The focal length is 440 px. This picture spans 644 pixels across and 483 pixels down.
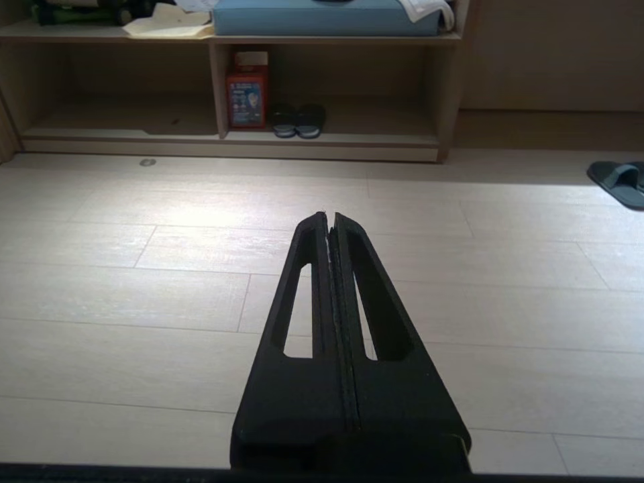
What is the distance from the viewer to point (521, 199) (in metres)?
1.459

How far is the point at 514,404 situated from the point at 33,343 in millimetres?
1028

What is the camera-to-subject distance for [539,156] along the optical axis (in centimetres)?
169.8

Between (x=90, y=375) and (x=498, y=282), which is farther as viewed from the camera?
(x=498, y=282)

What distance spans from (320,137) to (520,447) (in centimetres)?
118.5

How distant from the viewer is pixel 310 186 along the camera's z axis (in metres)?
1.486

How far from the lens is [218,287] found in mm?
1086

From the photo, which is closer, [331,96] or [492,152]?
[492,152]

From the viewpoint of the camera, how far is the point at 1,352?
909 millimetres

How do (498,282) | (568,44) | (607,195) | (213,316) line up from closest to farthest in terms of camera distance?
(213,316), (498,282), (607,195), (568,44)

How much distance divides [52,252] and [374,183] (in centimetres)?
102.5

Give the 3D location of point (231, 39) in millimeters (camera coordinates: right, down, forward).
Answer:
(-293, -656, 1396)

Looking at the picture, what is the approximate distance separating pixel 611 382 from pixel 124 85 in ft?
6.869

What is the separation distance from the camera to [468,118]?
77.08 inches

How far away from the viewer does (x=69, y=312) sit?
100.7 cm

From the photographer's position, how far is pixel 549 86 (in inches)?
78.32

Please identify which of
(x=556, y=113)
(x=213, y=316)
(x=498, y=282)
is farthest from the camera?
(x=556, y=113)

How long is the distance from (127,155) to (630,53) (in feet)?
6.877

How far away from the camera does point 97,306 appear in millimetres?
1025

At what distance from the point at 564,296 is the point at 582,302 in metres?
0.041

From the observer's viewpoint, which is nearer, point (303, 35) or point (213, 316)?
point (213, 316)

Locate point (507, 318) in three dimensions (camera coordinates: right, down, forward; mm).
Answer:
(429, 179, 1038)

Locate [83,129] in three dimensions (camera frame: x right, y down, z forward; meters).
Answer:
(-0.945, -0.447, 1.660)
